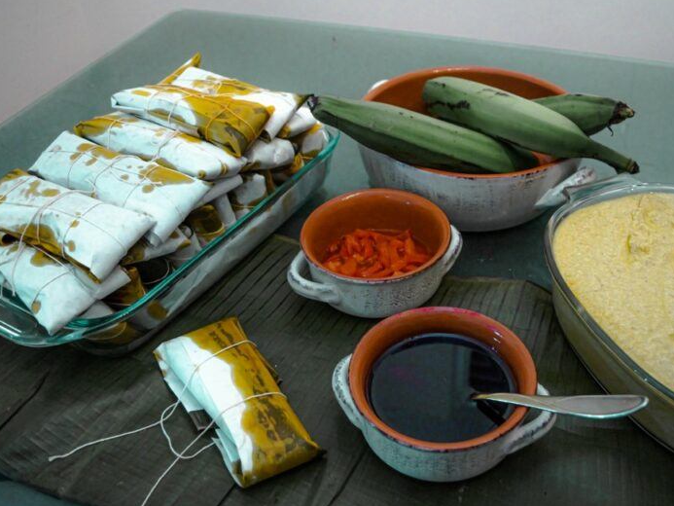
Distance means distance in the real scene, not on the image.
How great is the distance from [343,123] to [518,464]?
0.42 meters

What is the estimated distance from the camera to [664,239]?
25.8 inches

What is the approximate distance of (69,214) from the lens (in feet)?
2.24

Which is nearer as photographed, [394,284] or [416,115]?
[394,284]

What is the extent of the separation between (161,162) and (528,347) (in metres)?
0.45

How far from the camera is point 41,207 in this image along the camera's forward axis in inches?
27.5

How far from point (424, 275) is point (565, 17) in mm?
1394

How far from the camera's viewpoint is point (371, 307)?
2.25ft

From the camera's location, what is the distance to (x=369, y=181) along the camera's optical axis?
916 mm

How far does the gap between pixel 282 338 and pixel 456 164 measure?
282mm

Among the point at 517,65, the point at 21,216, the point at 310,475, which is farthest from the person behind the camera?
the point at 517,65

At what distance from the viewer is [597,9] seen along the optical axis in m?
1.75

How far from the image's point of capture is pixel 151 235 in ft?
2.23

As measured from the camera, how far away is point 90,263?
0.63 metres

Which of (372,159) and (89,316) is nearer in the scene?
(89,316)

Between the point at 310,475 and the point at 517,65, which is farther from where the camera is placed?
the point at 517,65

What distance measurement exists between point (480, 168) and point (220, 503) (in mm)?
456

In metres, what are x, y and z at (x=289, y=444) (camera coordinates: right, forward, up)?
(-0.04, 0.58, -0.17)

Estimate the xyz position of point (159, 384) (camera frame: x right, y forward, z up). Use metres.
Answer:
(-0.18, 0.67, -0.13)

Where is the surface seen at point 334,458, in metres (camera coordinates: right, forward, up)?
(0.00, 0.59, -0.18)

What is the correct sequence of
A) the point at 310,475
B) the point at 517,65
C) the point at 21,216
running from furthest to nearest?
the point at 517,65
the point at 21,216
the point at 310,475

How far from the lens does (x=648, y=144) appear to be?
36.2 inches

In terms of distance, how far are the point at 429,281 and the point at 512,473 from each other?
0.68 feet
